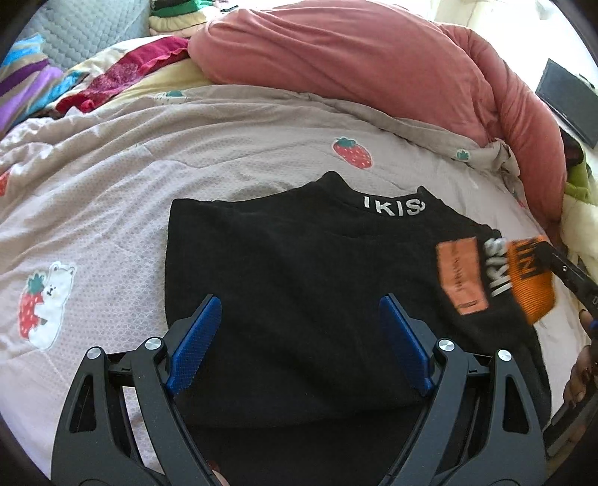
* **further back: point (x=146, y=101) or the pinkish-grey quilt at pixel (x=131, y=187):** point (x=146, y=101)
* **further back: point (x=172, y=254) or the bulky salmon duvet at pixel (x=355, y=67):** the bulky salmon duvet at pixel (x=355, y=67)
* **further back: point (x=341, y=427) or point (x=289, y=167):** point (x=289, y=167)
* **further back: point (x=230, y=256) or point (x=292, y=86):** point (x=292, y=86)
